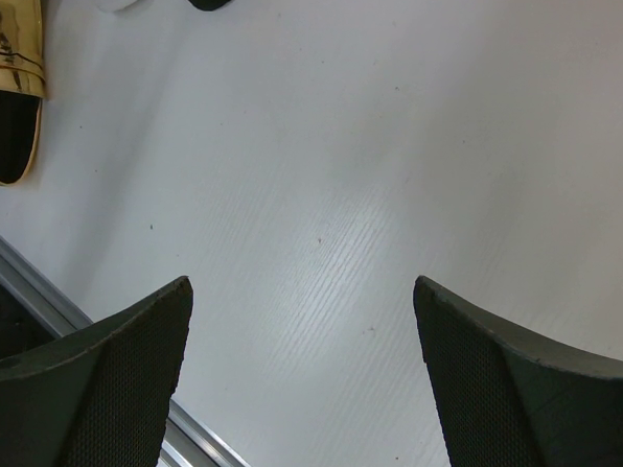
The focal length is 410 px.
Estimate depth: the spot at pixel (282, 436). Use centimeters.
34.8cm.
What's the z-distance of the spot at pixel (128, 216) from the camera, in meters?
0.427m.
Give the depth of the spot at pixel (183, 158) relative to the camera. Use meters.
0.402m.
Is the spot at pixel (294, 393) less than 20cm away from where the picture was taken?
No.
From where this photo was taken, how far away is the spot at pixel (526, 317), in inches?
11.1in.
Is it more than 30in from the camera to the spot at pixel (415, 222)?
No.
